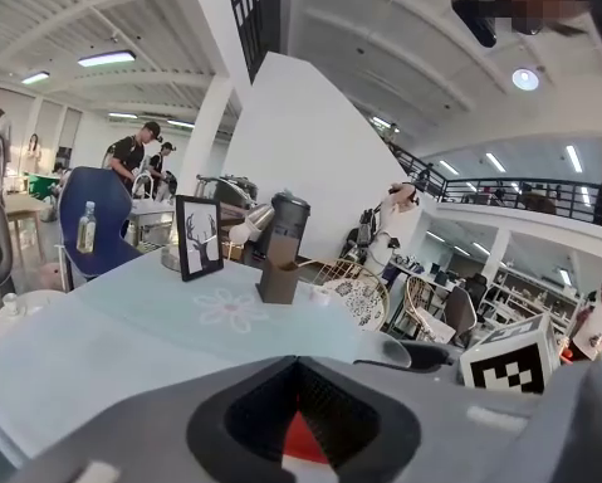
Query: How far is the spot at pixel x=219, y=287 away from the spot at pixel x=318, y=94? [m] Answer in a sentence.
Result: The distance is about 3.60 m.
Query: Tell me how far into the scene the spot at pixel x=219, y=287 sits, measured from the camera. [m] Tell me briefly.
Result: 0.43 m, roughly.
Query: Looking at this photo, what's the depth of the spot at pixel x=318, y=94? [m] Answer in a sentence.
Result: I'd say 2.86 m.
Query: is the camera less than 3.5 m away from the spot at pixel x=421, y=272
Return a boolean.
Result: true
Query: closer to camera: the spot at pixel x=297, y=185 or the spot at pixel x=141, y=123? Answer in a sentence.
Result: The spot at pixel x=297, y=185 is the nearer one.
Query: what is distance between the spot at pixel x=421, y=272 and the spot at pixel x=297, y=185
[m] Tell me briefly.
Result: Roughly 2.18 m.
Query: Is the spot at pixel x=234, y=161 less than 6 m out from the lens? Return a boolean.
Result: true
